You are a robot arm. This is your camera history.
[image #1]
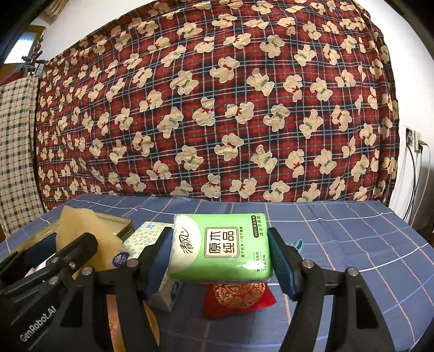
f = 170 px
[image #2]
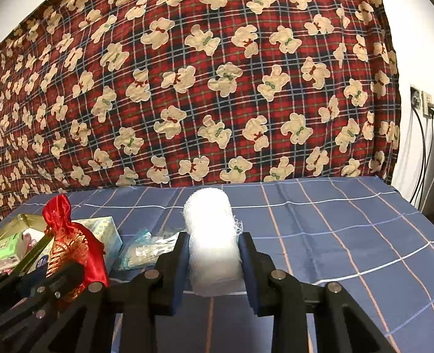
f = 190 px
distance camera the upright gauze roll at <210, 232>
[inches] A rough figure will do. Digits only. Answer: 4
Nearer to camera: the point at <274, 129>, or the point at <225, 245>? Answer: point at <225, 245>
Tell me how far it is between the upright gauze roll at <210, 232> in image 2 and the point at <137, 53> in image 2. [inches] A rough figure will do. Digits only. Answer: 16
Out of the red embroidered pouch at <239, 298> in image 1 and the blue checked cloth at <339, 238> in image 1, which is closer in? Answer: red embroidered pouch
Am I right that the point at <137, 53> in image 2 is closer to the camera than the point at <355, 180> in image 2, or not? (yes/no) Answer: yes
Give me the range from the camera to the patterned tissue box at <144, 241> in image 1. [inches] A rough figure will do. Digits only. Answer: 8
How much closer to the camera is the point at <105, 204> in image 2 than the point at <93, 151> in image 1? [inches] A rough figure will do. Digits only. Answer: 3
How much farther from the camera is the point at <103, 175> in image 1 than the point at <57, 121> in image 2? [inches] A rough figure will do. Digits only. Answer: 5
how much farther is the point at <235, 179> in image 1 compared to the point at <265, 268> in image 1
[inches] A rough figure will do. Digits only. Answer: 14
